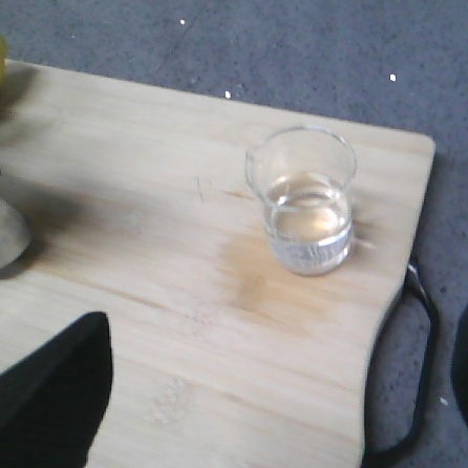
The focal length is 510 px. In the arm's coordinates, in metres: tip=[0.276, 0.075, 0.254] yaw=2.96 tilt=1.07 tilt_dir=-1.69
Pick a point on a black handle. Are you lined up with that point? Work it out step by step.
Black handle: at (401, 451)
Going straight down, the gripper lands: below the picture
Gap right in the picture ≈ 0.030 m
Gap up in the picture ≈ 0.009 m
Picture right, in the arm's axes = (cos(yaw), sin(yaw)) = (cos(2.96), sin(2.96)) = (-0.984, 0.181)
Picture up, in the arm's axes = (-sin(yaw), cos(yaw)) = (-0.181, -0.984)
Move = gap right × picture right + gap up × picture up = 0.030 × (-0.984, 0.181) + 0.009 × (-0.181, -0.984) = (-0.031, -0.003) m
Goal = tip + move = (0.276, 0.075) + (-0.031, -0.003) = (0.245, 0.072) m
Length of the move = √((-0.031)² + (-0.003)²) = 0.031 m
Lined up (within 0.02 m)? 0.031 ≥ 0.02, so no
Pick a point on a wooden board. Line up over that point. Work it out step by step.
Wooden board: at (241, 355)
Going straight down, the gripper lands: below the picture
Gap right in the picture ≈ -0.037 m
Gap up in the picture ≈ 0.050 m
Picture right, in the arm's axes = (cos(yaw), sin(yaw)) = (cos(2.96), sin(2.96)) = (-0.984, 0.181)
Picture up, in the arm's axes = (-sin(yaw), cos(yaw)) = (-0.181, -0.984)
Move = gap right × picture right + gap up × picture up = -0.037 × (-0.984, 0.181) + 0.050 × (-0.181, -0.984) = (0.027, -0.056) m
Goal = tip + move = (0.276, 0.075) + (0.027, -0.056) = (0.303, 0.019) m
Length of the move = √(0.027² + (-0.056)²) = 0.062 m
Lined up already (within 0.02 m)? 0.062 ≥ 0.02, so no
